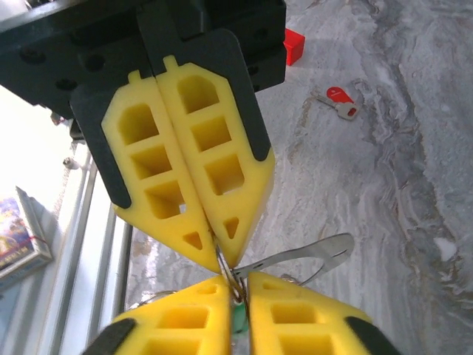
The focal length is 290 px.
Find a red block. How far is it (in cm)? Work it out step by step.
Location: (294, 46)
Endpoints: (291, 64), (295, 32)
Span in the image = √((295 − 291)² + (64 − 32)²) = 32 px
Physical span ≈ 4.0 cm
Depth = focal length × physical span ÷ span in the image = 290 × 4.0 ÷ 32 = 36.2 cm
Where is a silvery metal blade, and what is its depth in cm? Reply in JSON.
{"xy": [314, 254], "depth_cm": 26.4}
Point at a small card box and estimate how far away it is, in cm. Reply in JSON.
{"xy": [20, 233], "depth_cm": 26.3}
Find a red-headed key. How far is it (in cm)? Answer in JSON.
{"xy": [339, 97], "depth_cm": 35.4}
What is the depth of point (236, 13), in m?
0.107
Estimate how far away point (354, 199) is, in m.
0.289
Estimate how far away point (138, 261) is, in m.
0.267
